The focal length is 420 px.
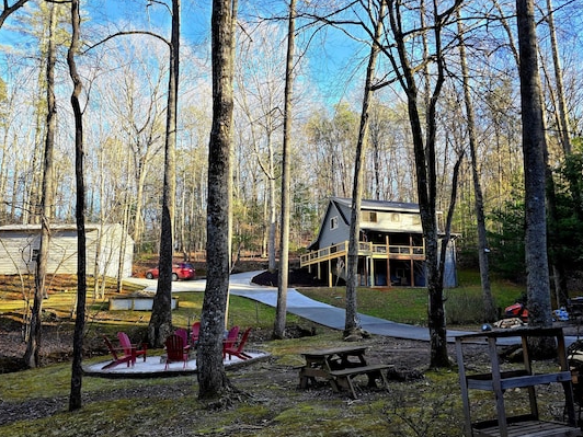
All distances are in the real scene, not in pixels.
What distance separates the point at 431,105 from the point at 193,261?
36249 mm

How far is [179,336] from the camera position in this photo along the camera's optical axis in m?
8.70

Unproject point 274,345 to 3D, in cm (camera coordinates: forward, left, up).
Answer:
(1183, 48, -362)

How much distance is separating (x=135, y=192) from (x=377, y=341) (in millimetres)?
26020

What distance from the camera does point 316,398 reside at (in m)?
5.48

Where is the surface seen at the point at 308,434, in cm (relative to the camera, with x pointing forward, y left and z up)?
(372, -15, -194)

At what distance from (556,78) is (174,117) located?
1464cm

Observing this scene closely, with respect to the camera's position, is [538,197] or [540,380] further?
[538,197]

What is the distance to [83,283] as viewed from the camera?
568 cm

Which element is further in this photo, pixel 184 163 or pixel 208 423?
pixel 184 163

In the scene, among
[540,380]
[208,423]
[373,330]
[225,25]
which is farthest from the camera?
[373,330]

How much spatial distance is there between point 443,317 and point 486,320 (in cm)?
1053

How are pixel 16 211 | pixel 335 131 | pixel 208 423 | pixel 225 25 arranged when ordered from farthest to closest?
pixel 335 131, pixel 16 211, pixel 225 25, pixel 208 423

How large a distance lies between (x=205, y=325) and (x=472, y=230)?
32128 millimetres

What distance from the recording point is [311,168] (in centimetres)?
4499

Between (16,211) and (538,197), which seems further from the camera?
(16,211)

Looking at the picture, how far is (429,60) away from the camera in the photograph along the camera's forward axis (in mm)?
6839

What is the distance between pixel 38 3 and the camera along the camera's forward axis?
13.3 meters

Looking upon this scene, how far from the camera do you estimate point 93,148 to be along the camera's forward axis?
28044 mm

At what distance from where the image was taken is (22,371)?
30.2 ft

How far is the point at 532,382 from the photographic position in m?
3.07

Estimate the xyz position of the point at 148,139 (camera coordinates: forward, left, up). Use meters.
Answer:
(23.11, 7.79, 4.28)

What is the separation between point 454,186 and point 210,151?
4.12m
